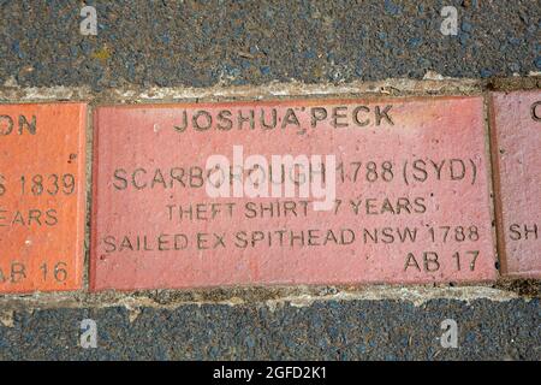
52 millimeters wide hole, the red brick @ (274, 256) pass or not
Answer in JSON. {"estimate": false}
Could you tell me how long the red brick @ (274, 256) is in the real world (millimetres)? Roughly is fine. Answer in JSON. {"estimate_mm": 228}
